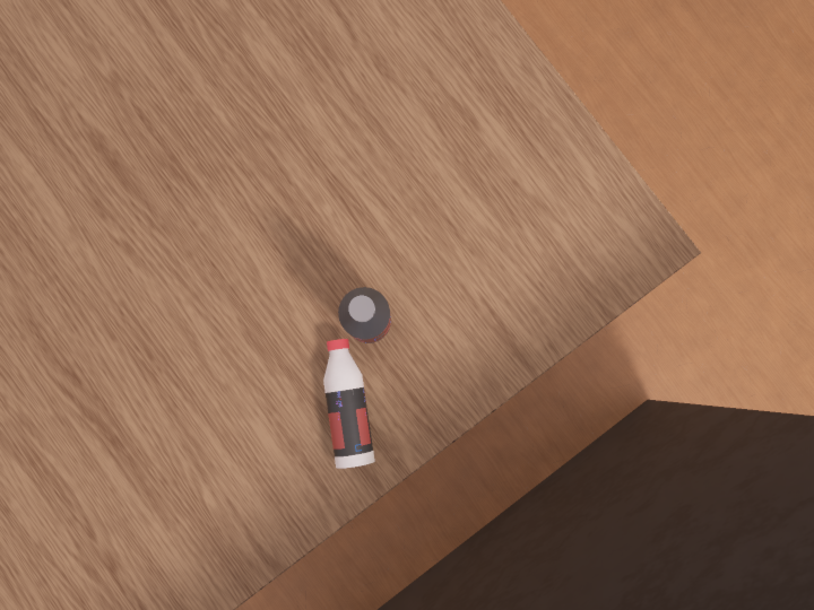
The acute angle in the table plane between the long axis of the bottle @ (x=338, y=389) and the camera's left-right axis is 81 degrees.
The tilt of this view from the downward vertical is 6 degrees.
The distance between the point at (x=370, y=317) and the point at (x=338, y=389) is 0.171 metres.
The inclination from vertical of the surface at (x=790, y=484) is 0 degrees.
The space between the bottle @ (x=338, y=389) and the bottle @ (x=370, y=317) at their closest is 0.006 metres.
